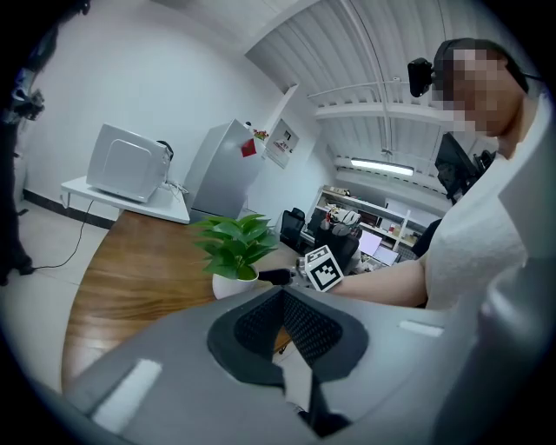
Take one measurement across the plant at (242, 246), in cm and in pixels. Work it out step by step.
Actual span: about 15.3 cm
Edge pixels: (202, 248), (276, 245)
Apparent span = sqrt((276 - 202)^2 + (248 - 245)^2) = 74 px
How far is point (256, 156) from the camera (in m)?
1.214
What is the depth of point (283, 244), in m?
1.027
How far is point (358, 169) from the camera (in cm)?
308.0
